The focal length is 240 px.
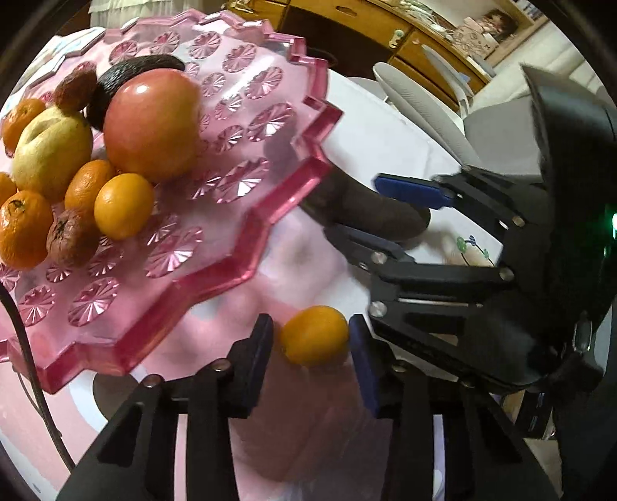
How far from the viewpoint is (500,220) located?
0.10m

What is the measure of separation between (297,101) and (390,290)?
0.10m

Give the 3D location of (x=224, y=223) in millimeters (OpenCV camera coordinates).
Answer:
(-28, -13, 75)

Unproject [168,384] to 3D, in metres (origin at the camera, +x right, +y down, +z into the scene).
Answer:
(-0.052, 0.046, 0.069)

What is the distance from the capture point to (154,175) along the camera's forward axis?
9.9 centimetres

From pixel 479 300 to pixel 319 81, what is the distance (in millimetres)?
132

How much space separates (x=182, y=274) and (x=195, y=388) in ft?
0.12

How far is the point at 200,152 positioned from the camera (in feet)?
0.40

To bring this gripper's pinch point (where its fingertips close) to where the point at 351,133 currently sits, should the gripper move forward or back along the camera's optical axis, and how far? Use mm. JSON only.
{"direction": "forward", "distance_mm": 61}

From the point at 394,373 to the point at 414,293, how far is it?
0.04 meters

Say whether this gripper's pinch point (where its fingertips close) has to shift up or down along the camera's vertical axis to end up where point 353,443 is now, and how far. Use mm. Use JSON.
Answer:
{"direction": "down", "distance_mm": 85}

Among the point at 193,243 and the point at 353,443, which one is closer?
the point at 193,243

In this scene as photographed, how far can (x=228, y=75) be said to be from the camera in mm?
128

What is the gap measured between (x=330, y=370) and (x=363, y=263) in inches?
2.63

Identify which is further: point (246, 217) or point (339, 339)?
point (339, 339)

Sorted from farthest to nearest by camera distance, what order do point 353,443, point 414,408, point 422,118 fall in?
point 422,118
point 353,443
point 414,408

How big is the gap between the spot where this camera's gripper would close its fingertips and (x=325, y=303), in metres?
0.02

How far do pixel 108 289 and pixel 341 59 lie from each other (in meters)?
1.49

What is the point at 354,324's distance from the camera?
0.11m

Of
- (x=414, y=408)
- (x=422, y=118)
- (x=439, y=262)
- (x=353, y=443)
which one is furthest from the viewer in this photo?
(x=422, y=118)

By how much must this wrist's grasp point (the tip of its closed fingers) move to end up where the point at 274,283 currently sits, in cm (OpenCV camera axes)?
(-1.9, -2.2, 0.5)

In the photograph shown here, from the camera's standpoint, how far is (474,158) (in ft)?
0.83

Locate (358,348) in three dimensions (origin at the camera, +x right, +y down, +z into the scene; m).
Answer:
(0.021, 0.037, 0.094)

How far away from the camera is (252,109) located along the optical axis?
11.8 cm

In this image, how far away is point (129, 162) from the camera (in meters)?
0.09

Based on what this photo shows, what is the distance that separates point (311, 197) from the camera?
0.14 metres

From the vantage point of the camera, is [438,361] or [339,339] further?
[339,339]
